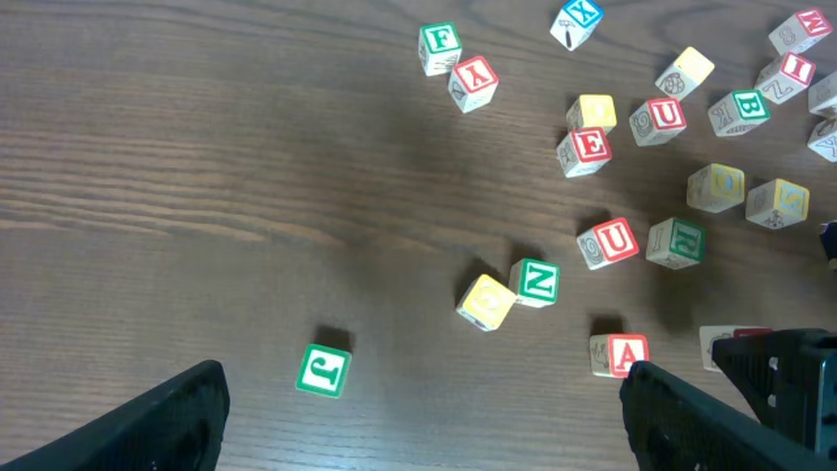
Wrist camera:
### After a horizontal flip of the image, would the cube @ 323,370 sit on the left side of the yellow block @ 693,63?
no

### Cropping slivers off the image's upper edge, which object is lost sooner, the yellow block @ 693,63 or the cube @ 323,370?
the yellow block

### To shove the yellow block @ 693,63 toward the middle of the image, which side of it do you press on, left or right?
right

